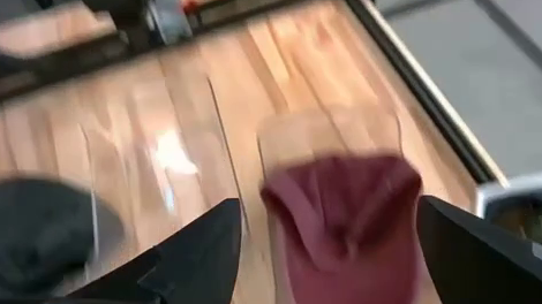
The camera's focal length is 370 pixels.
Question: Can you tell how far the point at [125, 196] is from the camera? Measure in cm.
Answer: 54.8 centimeters

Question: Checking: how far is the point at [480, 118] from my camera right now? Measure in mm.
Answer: 1555 millimeters

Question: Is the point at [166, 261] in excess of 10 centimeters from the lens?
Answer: Nope

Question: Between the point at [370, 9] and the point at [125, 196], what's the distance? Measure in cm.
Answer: 51.1 centimeters

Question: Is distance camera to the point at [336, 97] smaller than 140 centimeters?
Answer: Yep

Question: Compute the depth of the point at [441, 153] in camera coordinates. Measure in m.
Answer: 0.532 meters

